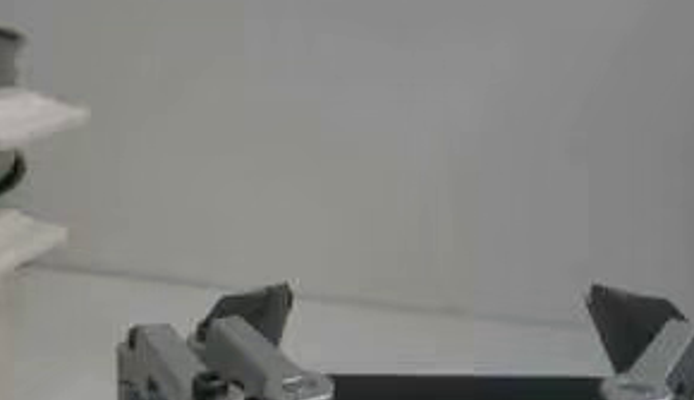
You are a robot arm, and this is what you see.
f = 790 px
Need depth of the spot at (405, 135) from the camera. Measure in cm. Number only.
Answer: 63.6
Could you figure out which of the spot at (10, 99) and the spot at (542, 20) is farther away?
Answer: spot at (542, 20)
distance the spot at (542, 20) and the spot at (374, 46)
Measure in cm. Number only.
Answer: 13.4
Is the spot at (659, 168) less than 100 centimetres from the camera? (yes/no)
Answer: Yes.
What's the range from the camera to the spot at (374, 46)? Measure in cm. Number only.
Answer: 62.1
In this picture, how far from the camera is the spot at (460, 27)? Measure in cm. Number only.
Answer: 60.6
Tell me how far into the scene the spot at (690, 159) sits, measured from the camera. Measure in cm. Number only.
Answer: 60.6
